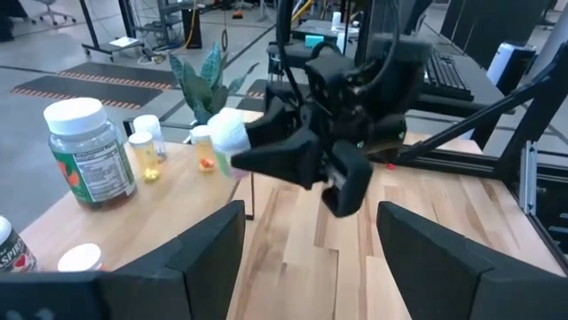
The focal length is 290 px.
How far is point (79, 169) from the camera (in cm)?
29.1
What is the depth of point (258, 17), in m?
5.559
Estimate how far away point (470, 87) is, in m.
0.895
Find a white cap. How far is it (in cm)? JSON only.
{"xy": [75, 116], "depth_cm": 27.1}
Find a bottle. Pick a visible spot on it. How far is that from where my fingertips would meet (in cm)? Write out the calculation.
Where the fingertips would meet: pixel (313, 213), depth ~ 11.0 cm
Bottle: pixel (85, 143), depth ~ 27.9 cm
Forward = object depth - fingertip depth = 27.9 - 11.0 = 16.9 cm
Right of the fingertips ~ -20.7 cm
Down from the fingertips ~ -3.8 cm
Total distance = sqrt(forward**2 + right**2 + down**2) = sqrt(16.9**2 + (-20.7)**2 + (-3.8)**2) = 27.0 cm
